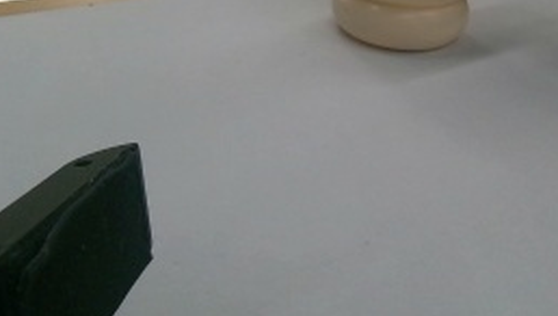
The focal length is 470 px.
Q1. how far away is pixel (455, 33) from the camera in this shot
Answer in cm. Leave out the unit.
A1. 32.4

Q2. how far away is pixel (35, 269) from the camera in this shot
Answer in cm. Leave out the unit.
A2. 6.2

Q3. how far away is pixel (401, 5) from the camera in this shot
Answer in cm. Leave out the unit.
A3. 30.7

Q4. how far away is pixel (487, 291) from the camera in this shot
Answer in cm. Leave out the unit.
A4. 16.8

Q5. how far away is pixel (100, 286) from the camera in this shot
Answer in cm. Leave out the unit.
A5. 7.8

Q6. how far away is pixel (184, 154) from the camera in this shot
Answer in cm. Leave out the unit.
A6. 23.2

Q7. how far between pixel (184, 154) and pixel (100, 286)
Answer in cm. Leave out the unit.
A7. 15.6

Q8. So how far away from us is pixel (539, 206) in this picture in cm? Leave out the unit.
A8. 20.3

